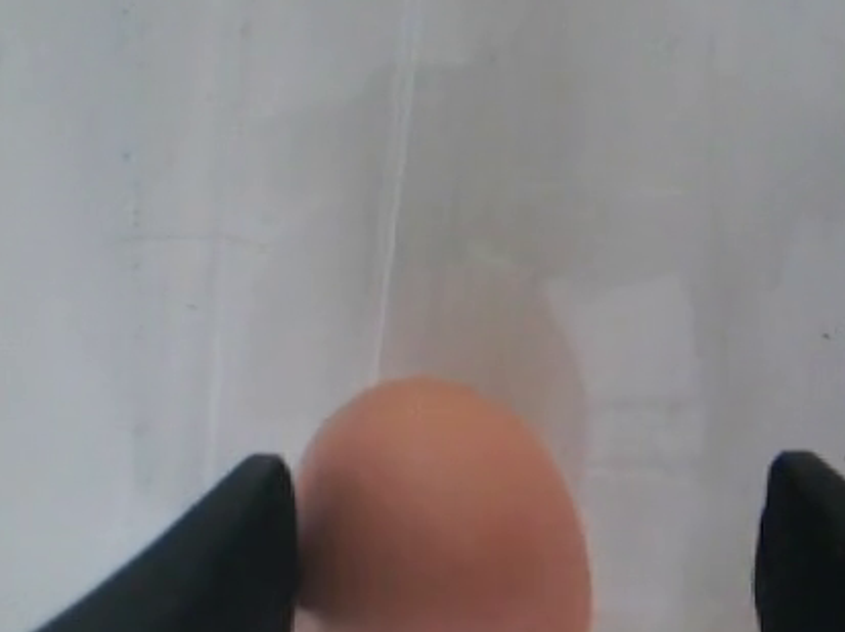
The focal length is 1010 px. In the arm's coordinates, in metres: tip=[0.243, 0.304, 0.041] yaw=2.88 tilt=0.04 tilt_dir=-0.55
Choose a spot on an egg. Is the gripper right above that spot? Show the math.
Egg: pixel (445, 575)
Spot straight below the gripper: (535, 482)
Error right in the picture ≈ -0.011 m
Error up in the picture ≈ -0.007 m
Picture right, in the arm's axes = (cos(yaw), sin(yaw)) = (cos(2.88), sin(2.88)) = (-0.966, 0.259)
Picture up, in the arm's axes = (-sin(yaw), cos(yaw)) = (-0.259, -0.966)
Move = error right * picture right + error up * picture up = -0.011 * (-0.966, 0.259) + (-0.007) * (-0.259, -0.966) = (0.012, 0.004) m
New position = tip + move = (0.243, 0.304) + (0.012, 0.004) = (0.255, 0.308) m
Length of the move = sqrt(0.012^2 + 0.004^2) = 0.013 m
Lined up (within 0.02 m)? 0.013 < 0.02, so yes
